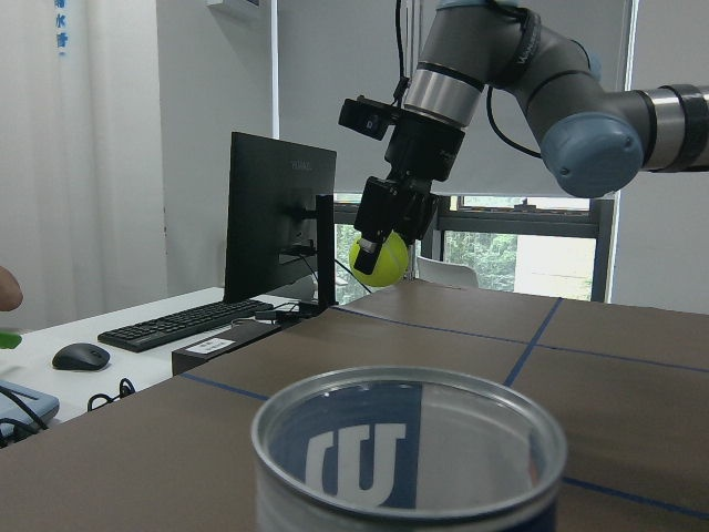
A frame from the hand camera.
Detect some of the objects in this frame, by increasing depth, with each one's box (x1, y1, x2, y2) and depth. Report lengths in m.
1. light blue device: [0, 380, 60, 438], 0.755 m
2. green object: [0, 331, 22, 349], 0.962 m
3. black computer mouse: [52, 342, 110, 371], 0.980 m
4. black box: [172, 320, 281, 376], 1.011 m
5. black computer monitor: [224, 132, 336, 307], 1.104 m
6. black keyboard: [97, 299, 274, 352], 1.136 m

